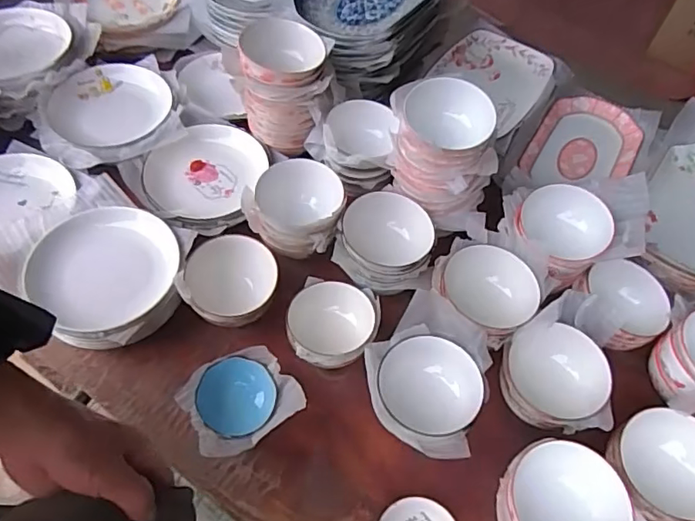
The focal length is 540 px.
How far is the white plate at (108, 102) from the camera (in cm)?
94.2
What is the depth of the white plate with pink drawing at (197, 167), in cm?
89.4
